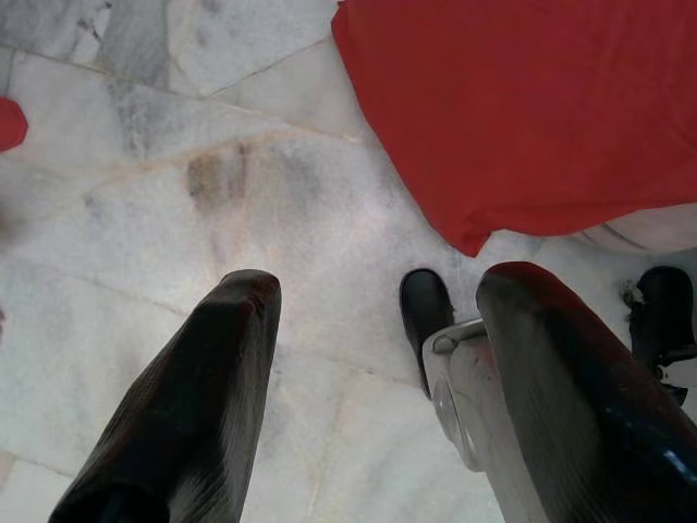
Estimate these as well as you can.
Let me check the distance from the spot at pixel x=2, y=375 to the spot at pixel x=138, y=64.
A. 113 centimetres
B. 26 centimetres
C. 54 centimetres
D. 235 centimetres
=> C
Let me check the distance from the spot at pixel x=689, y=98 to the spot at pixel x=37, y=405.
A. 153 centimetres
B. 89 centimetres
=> B
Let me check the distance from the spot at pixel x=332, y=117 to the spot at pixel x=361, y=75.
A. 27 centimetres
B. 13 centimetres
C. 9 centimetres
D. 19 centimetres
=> C
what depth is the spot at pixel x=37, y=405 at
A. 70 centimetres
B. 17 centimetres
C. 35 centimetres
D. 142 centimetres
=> A
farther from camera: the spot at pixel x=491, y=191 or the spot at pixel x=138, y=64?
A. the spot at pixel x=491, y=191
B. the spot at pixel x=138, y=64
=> B
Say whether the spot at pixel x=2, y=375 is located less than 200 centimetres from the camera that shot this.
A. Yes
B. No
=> A
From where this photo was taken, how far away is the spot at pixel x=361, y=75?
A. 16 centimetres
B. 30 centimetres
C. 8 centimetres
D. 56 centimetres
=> D
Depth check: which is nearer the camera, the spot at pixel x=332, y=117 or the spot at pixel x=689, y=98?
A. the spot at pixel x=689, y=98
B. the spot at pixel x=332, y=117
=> A
